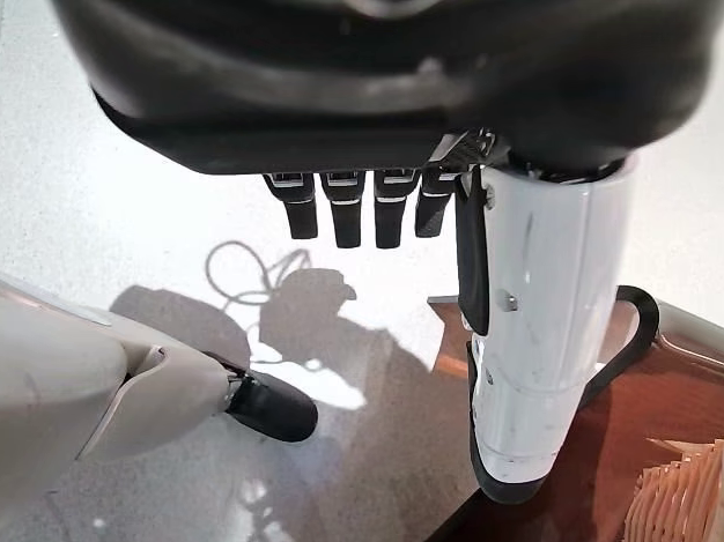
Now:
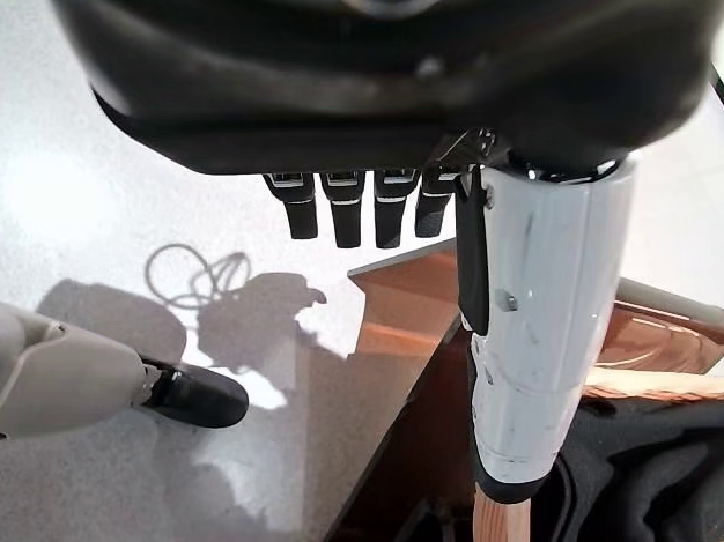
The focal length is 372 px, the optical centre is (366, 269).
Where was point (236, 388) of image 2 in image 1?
[307, 400]
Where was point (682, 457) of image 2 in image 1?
out of view
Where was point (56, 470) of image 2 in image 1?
[134, 456]
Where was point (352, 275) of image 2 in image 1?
[432, 303]
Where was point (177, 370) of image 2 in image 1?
[253, 377]
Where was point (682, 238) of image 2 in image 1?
out of view
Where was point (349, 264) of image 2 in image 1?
[430, 290]
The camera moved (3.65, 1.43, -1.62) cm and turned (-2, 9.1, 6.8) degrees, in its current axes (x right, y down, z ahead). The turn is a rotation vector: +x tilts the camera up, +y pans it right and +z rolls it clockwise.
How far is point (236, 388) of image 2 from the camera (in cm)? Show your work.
Same point in image 1: (307, 400)
Lens distortion: small
With the camera's turn undone = (307, 400) rotated by (2, -9.1, -6.8) degrees = (261, 400)
Shift in x = 261 - 236 = 25 px
Pixels from centre = 261 - 366 = -105 px
Depth = (focal length · move right - pixels from centre · move ahead) / shift = (372 · 3.65 - (-105) · (-1.62)) / 25 = (1357.8 - 170.1) / 25 = 1187.7 / 25 = 47.5 cm
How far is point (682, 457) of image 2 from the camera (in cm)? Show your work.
Same point in image 1: out of view, so can't triangulate
Depth by eye ≈ 18.3 cm
